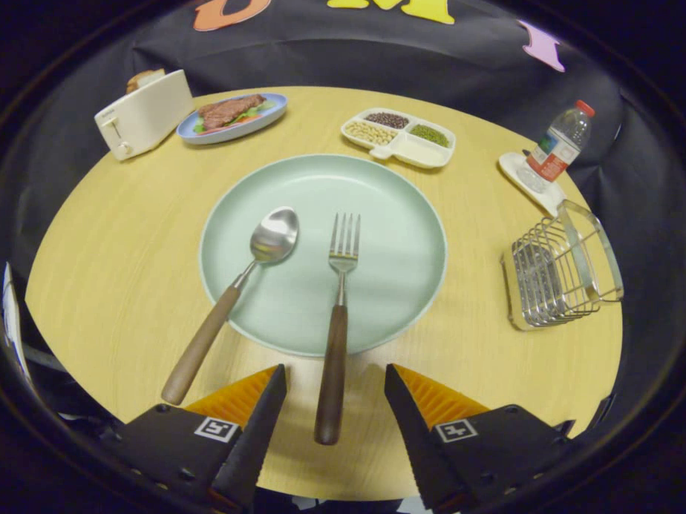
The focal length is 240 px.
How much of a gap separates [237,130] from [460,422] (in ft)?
1.325

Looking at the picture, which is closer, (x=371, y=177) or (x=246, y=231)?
(x=246, y=231)

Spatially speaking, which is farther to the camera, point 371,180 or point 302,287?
point 371,180

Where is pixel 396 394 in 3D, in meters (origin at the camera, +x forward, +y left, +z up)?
(0.112, -0.031, -0.089)

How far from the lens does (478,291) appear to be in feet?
0.636

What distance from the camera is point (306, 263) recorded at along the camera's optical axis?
0.194 metres

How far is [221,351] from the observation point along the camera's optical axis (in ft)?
0.495

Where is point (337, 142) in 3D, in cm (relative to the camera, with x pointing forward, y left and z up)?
(29.7, 0.8, 18.4)

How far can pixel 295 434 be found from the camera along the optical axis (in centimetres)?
12.1

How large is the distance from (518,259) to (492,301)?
5.5 centimetres

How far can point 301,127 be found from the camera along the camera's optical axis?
12.44 inches

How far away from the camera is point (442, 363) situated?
0.158 metres

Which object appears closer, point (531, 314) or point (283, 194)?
point (531, 314)

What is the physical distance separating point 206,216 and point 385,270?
191mm

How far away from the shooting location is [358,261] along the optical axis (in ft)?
0.646

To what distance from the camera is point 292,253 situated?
19.8 cm

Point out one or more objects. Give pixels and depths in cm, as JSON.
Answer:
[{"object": "fork", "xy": [338, 319], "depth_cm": 15.3}]

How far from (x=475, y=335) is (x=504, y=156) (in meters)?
0.351
